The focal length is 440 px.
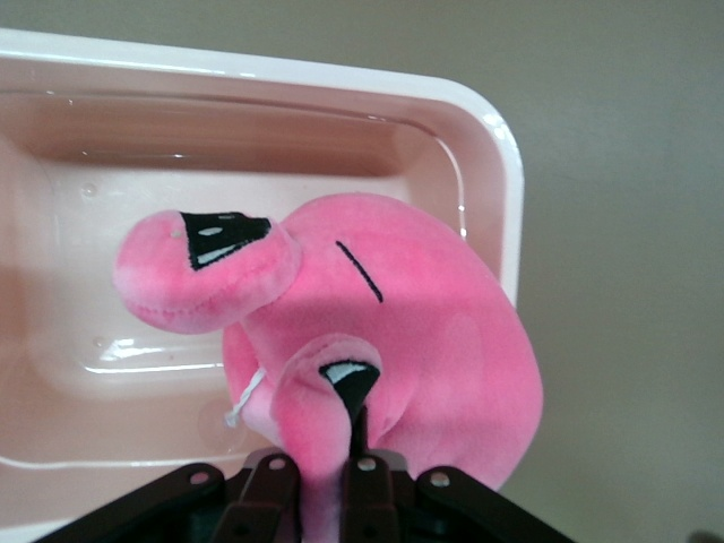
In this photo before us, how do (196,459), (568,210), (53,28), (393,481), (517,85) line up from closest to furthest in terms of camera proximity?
(393,481) < (196,459) < (53,28) < (517,85) < (568,210)

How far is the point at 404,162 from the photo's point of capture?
35.4 centimetres

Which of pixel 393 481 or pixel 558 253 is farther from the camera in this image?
pixel 558 253

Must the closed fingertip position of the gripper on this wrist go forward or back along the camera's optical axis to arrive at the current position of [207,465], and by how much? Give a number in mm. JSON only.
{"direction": "back", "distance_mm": 48}

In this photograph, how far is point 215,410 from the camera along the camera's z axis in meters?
0.338

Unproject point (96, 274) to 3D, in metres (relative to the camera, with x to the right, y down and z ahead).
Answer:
(-0.206, 0.001, 0.334)

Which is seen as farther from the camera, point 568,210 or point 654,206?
point 654,206

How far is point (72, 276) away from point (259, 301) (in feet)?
0.870

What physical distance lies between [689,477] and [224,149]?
0.660 m

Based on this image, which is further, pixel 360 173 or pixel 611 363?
pixel 611 363

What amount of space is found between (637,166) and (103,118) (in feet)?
1.603

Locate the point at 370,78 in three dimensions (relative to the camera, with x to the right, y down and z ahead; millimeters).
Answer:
(3, -100, 225)

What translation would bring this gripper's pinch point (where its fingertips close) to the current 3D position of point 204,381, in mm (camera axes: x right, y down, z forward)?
(-122, 30, 197)

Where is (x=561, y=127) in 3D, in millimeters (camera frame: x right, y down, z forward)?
(193, -143, 427)

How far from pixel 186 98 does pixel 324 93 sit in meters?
0.076

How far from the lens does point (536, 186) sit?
429 millimetres

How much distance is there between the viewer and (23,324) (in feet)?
1.024

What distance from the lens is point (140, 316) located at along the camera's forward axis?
125mm

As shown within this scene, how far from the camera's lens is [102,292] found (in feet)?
1.106

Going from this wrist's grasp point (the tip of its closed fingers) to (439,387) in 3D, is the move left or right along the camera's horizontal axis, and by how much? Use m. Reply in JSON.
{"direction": "right", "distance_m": 0.040}

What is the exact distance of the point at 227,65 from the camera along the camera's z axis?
205 millimetres

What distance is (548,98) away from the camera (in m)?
0.419

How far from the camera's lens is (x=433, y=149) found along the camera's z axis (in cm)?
30.1

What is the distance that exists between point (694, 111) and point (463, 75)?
0.278m

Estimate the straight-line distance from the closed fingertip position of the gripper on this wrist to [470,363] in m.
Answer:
0.061

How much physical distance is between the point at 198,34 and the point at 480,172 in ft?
0.786

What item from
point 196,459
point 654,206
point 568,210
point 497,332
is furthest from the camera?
point 654,206
